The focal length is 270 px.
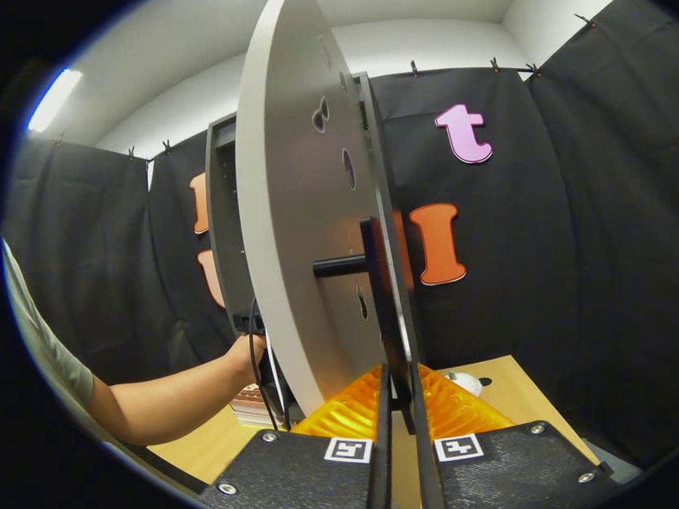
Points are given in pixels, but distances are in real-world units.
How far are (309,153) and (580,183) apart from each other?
885 mm

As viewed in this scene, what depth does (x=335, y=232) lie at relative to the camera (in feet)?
0.57

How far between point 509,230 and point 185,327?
1219mm

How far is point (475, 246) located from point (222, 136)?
2.336 ft

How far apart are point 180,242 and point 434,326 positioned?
0.96 m

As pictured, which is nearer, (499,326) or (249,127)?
(249,127)

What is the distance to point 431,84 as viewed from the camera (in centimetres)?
64.9

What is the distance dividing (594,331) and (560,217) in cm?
47.3

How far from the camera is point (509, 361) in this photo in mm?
641

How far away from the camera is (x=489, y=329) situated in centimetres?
69.7

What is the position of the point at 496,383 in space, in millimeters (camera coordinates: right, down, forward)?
(405, 414, 563)

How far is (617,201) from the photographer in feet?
1.37

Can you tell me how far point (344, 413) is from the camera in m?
0.10

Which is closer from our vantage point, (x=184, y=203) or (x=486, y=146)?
(x=486, y=146)

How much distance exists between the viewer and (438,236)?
2.291 ft

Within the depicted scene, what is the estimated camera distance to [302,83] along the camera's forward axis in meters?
0.14

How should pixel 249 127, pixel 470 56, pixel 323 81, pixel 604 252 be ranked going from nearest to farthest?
pixel 249 127 < pixel 323 81 < pixel 604 252 < pixel 470 56

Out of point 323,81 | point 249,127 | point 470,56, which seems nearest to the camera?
point 249,127

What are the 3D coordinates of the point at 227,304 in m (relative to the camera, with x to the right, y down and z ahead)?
(-0.217, 0.107, 0.475)

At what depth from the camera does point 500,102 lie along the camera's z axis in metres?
0.62

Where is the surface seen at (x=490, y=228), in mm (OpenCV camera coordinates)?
(424, -82, 668)

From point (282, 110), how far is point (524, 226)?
779 mm

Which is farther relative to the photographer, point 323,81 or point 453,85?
point 453,85
